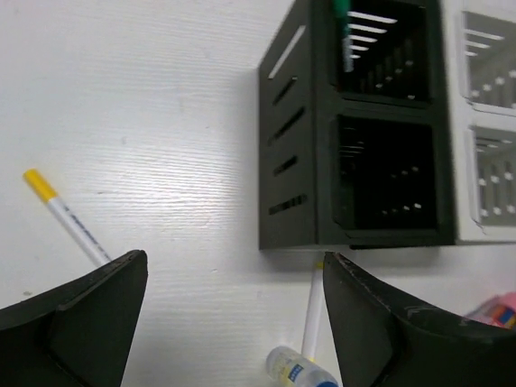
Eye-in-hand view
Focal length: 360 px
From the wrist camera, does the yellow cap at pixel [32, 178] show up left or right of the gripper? Left
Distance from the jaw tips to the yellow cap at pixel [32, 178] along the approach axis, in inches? Roughly 5.2 inches
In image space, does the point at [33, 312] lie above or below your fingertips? Below
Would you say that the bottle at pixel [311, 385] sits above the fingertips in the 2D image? No
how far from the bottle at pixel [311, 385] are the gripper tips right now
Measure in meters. Roughly 0.154 meters
